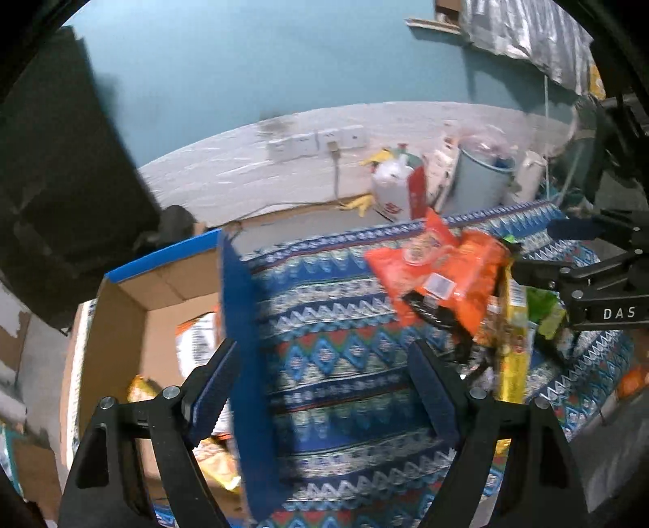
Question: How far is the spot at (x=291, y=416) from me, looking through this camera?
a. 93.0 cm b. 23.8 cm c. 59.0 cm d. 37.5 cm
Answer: b. 23.8 cm

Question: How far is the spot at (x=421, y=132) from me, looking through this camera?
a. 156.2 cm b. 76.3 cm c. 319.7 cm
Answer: b. 76.3 cm

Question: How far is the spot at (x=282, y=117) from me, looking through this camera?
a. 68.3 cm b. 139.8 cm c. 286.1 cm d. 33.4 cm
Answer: a. 68.3 cm

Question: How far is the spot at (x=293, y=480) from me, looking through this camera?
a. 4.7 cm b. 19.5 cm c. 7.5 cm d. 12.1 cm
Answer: b. 19.5 cm

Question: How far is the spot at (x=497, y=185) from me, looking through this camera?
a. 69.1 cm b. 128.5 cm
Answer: a. 69.1 cm

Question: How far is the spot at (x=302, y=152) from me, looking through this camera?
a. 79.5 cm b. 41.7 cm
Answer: a. 79.5 cm

